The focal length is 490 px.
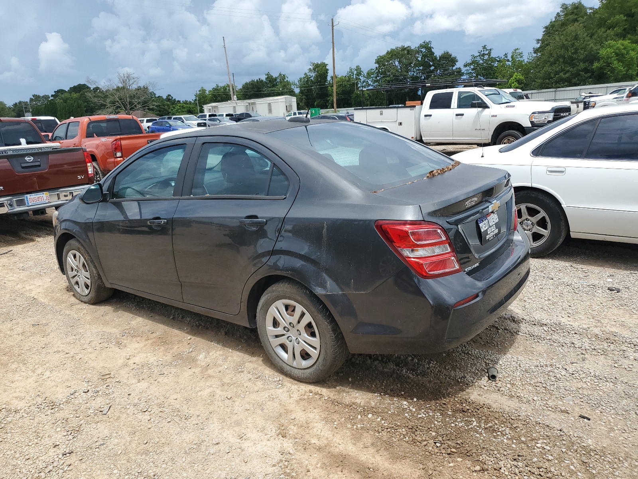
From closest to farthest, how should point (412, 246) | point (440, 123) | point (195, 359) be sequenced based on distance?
point (412, 246)
point (195, 359)
point (440, 123)

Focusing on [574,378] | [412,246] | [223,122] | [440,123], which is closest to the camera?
[412,246]

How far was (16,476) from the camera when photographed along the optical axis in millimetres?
2699

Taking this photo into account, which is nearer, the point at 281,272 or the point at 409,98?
the point at 281,272

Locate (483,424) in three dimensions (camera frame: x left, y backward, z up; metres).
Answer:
(-0.95, -2.82, -1.07)

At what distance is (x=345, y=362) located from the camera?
3.58 metres

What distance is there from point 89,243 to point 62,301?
3.34ft

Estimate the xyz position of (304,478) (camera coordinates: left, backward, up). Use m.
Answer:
(0.07, -2.54, -1.23)

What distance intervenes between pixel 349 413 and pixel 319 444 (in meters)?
0.32

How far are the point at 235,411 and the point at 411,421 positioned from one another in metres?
1.11

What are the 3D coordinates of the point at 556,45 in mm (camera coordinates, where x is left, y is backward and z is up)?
(-25248, -52188, 20619)

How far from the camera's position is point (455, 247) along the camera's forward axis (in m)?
2.81

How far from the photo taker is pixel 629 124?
16.3ft

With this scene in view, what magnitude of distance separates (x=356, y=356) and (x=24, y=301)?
151 inches

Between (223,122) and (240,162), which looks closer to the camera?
(240,162)

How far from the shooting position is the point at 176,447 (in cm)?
283

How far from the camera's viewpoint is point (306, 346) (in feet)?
10.6

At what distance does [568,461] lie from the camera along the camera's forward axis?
2.49 meters

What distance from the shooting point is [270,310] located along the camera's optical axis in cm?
335

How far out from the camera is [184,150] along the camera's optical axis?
390 cm

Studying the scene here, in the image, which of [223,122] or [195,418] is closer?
[195,418]

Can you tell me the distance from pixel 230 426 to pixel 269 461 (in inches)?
16.6

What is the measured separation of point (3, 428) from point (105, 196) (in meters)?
2.11
